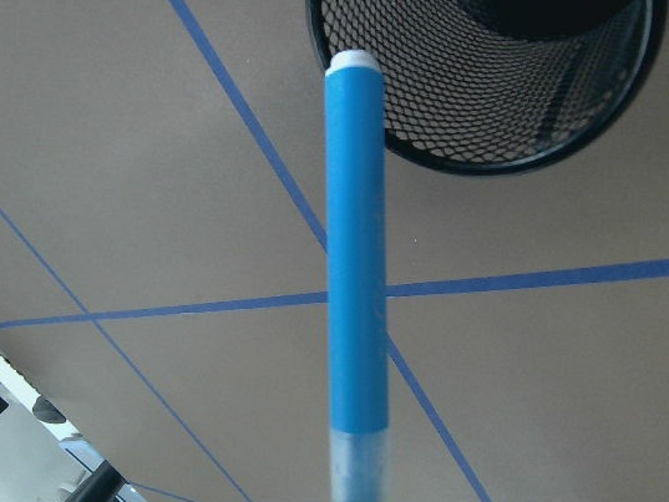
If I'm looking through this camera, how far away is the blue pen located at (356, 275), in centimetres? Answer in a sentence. The blue pen located at (356, 275) sits 14.3 centimetres from the camera.
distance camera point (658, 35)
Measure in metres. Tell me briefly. Point (658, 35) is at a depth of 0.135 metres.
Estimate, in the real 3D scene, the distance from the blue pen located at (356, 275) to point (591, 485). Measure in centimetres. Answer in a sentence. In the real scene, the blue pen located at (356, 275) and point (591, 485) are separated by 35.2 centimetres, point to point.
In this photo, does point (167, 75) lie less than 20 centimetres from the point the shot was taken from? nope
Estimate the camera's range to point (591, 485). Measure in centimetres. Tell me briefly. Looking through the camera, point (591, 485) is about 40.8 centimetres away.
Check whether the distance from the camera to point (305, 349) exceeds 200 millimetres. yep
